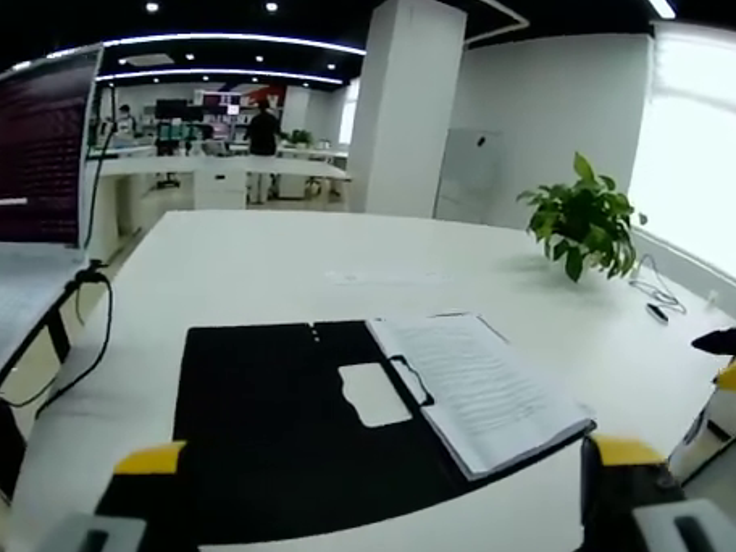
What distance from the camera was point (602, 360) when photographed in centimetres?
50.4

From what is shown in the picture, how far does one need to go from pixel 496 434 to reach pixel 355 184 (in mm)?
3039

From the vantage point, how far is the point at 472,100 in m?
3.632

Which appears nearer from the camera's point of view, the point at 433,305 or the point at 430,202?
the point at 433,305

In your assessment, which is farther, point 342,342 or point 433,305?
point 433,305

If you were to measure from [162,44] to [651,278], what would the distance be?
6.900 metres

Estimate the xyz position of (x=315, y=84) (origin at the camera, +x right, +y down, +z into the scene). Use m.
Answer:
(-1.173, -4.114, 6.439)

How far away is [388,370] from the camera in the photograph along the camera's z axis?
0.424 meters

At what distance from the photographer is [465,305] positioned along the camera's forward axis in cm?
64.3

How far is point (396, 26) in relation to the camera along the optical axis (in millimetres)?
2394

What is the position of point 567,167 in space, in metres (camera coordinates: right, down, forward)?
(1.739, -0.986, 2.520)

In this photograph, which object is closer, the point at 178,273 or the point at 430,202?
the point at 178,273

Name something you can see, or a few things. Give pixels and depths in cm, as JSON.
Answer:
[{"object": "folder", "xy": [289, 405], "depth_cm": 34.2}]

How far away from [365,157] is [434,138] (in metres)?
0.690

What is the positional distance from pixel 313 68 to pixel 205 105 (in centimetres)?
288.2

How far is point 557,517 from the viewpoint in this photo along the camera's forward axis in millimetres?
225

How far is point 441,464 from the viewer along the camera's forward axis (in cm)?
29.3

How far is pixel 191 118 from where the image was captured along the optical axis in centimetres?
460.5
